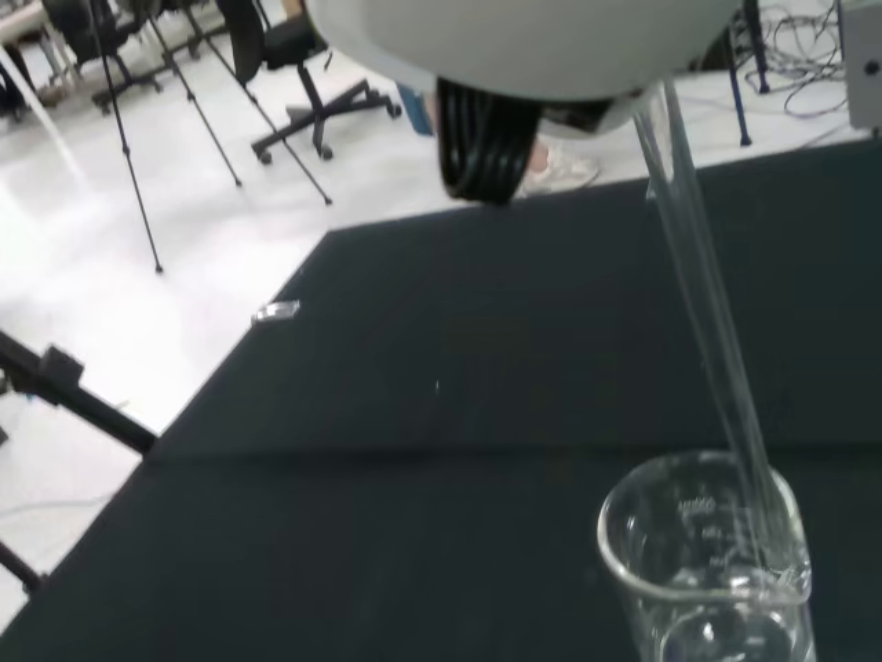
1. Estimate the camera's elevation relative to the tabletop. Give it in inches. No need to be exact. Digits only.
13
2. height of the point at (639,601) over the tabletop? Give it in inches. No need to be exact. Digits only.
3
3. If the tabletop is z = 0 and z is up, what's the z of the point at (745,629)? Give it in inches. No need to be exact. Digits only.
2
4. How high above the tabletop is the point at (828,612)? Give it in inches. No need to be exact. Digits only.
0
